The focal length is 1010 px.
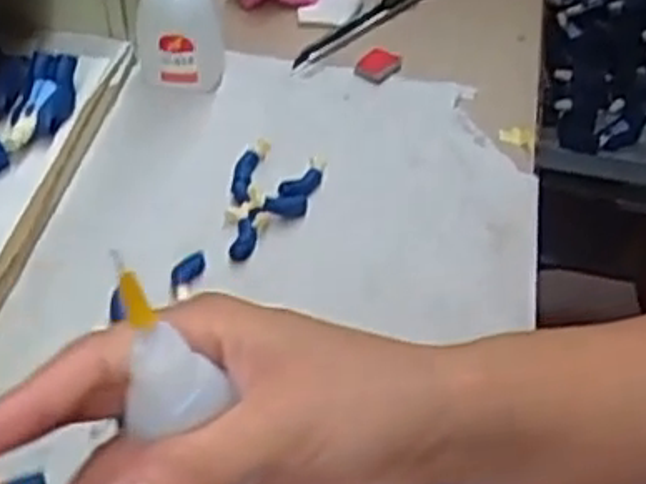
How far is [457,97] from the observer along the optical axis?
1.723 ft

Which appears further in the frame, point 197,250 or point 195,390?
point 197,250

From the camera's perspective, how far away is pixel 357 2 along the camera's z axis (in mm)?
581

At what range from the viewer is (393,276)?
452mm

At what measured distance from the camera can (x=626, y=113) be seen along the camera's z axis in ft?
2.85

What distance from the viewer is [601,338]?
0.34m

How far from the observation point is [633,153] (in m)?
0.84

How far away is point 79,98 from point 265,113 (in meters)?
0.09

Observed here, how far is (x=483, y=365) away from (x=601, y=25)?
68.1 centimetres

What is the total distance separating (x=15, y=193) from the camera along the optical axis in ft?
1.50

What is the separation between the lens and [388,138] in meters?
0.51

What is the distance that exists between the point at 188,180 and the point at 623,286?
0.41 m

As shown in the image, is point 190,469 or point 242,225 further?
point 242,225

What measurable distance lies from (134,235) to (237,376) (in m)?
0.20

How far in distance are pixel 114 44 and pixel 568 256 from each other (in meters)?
0.38

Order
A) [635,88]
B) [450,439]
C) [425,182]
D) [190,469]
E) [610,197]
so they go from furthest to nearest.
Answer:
[635,88] > [610,197] > [425,182] > [450,439] > [190,469]

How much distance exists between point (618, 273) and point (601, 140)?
0.14 m

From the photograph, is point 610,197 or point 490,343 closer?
point 490,343

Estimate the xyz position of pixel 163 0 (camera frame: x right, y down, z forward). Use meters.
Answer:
(-0.079, -0.120, 0.496)

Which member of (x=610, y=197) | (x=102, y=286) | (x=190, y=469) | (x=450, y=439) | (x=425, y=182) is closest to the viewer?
(x=190, y=469)

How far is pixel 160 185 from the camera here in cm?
47.9

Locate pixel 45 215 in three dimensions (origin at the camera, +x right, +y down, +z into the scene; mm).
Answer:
(-126, -12, 455)

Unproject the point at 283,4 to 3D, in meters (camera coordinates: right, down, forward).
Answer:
(-0.023, -0.138, 0.580)
